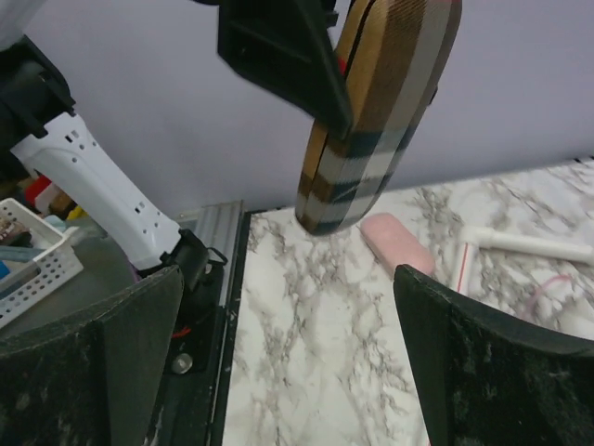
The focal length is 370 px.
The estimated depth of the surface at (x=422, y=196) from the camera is 69.3 cm.
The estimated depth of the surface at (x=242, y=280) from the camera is 61.4 cm.
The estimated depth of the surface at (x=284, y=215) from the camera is 73.0 cm.
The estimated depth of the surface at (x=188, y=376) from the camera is 49.3 cm.
